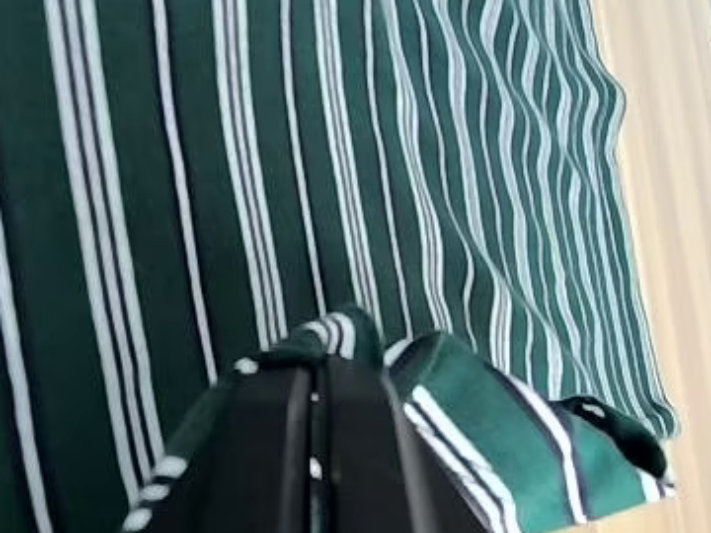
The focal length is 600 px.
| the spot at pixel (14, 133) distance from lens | 10 centimetres |
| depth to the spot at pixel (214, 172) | 14 centimetres |
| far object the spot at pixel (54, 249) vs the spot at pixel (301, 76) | The spot at pixel (301, 76) |
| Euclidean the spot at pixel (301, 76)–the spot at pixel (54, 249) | 9 centimetres |
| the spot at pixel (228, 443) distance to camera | 7 centimetres |
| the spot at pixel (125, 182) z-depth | 12 centimetres |
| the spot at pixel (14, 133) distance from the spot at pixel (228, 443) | 7 centimetres |
